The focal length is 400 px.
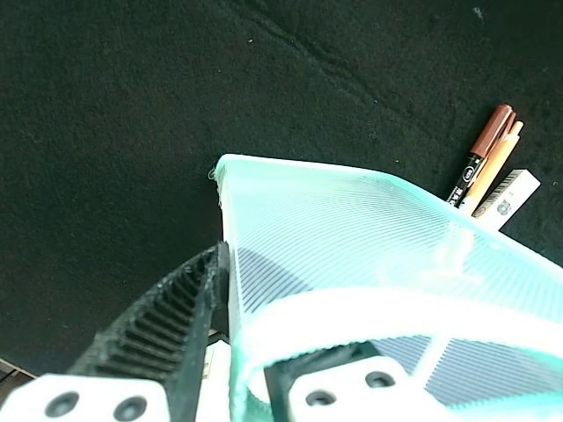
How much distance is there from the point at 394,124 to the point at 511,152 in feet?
0.28

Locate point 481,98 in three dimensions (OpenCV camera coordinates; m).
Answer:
(0.141, -0.078, 0.281)

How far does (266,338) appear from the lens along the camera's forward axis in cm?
9.5

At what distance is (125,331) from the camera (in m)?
0.10

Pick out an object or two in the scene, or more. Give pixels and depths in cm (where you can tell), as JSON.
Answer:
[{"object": "orange pen", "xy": [494, 166], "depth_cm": 26.7}, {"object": "black cloth", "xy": [106, 105]}, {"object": "brown marker", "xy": [479, 158]}, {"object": "white oblong block", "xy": [512, 196], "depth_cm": 27.0}]

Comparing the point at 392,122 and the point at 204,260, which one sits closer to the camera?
the point at 204,260

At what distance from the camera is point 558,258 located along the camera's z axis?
0.27 meters

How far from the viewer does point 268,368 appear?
8.9 cm

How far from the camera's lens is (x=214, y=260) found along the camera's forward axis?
0.14m

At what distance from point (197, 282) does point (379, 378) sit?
6.3cm

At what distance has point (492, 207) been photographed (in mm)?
272

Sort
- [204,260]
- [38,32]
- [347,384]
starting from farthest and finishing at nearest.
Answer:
[38,32]
[204,260]
[347,384]

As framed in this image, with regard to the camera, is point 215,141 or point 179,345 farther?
point 215,141

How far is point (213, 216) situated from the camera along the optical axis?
0.911 ft

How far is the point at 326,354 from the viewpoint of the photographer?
90 mm

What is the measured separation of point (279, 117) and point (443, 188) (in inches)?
5.03

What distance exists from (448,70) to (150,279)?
0.25 meters

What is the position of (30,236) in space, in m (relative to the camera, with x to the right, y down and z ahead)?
(-0.165, 0.018, 0.263)
